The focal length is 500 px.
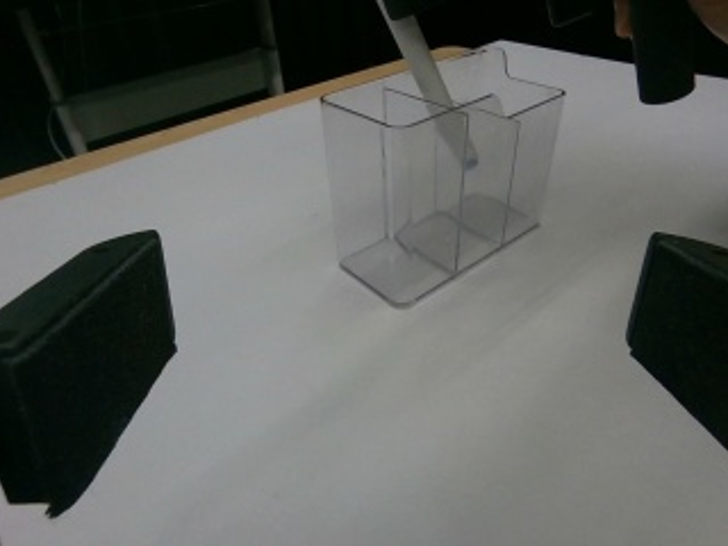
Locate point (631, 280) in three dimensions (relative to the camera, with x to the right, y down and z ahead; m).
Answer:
(0.150, 0.004, 0.275)

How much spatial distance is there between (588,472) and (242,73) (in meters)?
1.803

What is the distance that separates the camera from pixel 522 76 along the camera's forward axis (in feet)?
1.920

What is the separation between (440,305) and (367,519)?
0.123m

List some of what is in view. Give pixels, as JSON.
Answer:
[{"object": "clear plastic divided organiser", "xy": [444, 171]}]

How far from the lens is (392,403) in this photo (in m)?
0.220

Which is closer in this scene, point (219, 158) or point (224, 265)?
point (224, 265)

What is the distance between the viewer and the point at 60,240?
0.349 metres

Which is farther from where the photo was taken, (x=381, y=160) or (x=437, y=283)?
(x=437, y=283)

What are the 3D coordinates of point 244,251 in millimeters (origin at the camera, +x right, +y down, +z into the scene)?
(-78, -14, 325)

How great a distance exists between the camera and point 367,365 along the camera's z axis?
0.240 meters

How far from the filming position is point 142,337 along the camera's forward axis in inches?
3.17

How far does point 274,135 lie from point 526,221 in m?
0.275

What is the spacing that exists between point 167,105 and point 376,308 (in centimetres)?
165.8

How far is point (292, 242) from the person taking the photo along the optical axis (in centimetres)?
32.9

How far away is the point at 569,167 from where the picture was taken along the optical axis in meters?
0.390

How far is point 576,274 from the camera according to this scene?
283mm

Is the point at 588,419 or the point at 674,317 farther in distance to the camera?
the point at 588,419
